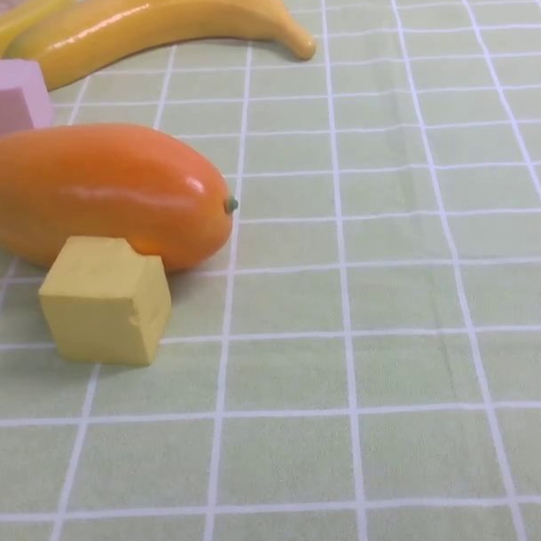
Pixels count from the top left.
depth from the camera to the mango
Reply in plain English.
The camera is 307 mm from the mango.

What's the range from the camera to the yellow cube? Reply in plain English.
It's about 286 mm away.

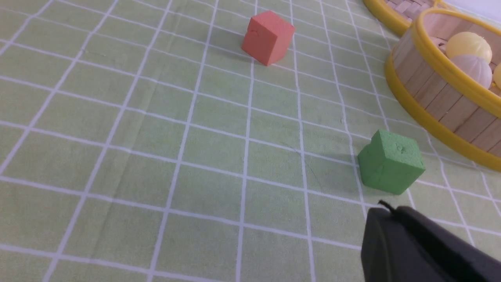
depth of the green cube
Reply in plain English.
The camera is 269 mm from the green cube.

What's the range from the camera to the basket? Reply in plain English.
It's about 357 mm away.

